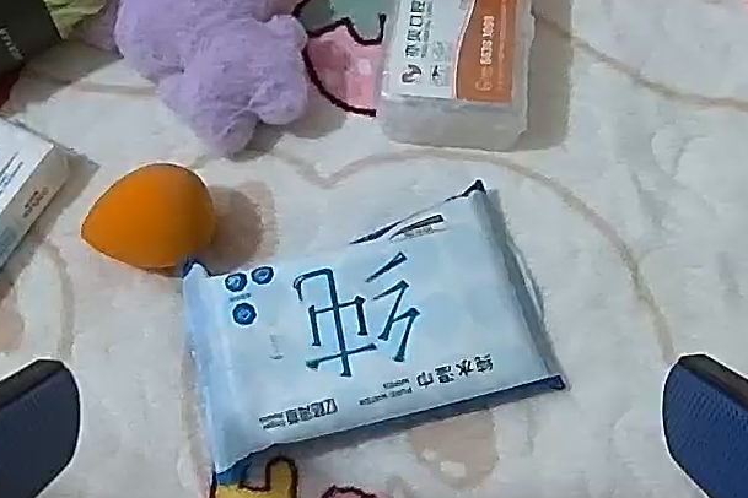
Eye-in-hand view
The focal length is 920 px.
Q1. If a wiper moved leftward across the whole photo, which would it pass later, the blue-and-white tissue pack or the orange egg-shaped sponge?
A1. The orange egg-shaped sponge.

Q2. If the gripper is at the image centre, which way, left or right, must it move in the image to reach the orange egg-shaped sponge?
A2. Left.

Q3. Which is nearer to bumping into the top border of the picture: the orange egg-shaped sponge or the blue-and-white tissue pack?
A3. The orange egg-shaped sponge.

